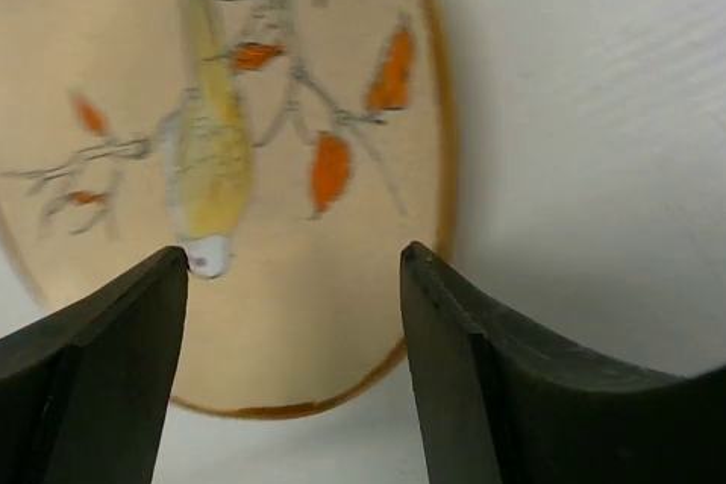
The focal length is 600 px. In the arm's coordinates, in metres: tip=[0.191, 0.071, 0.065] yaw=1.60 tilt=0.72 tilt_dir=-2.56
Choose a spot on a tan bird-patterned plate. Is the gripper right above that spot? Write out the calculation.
Tan bird-patterned plate: pixel (205, 49)
Spot straight below the gripper: (360, 204)
Gap right in the image ≈ -0.058 m
Gap up in the image ≈ 0.048 m
Image right, in the arm's axes = (cos(yaw), sin(yaw)) = (cos(1.60), sin(1.60)) = (-0.029, 1.000)
Image up, in the arm's axes = (-sin(yaw), cos(yaw)) = (-1.000, -0.029)
Move = gap right · image right + gap up · image up = -0.058 · (-0.029, 1.000) + 0.048 · (-1.000, -0.029) = (-0.046, -0.059) m
Target = tip + move = (0.191, 0.071) + (-0.046, -0.059) = (0.145, 0.012) m
Length of the move = √((-0.046)² + (-0.059)²) = 0.075 m
Lined up (within 0.02 m)? 0.075 ≥ 0.02, so no
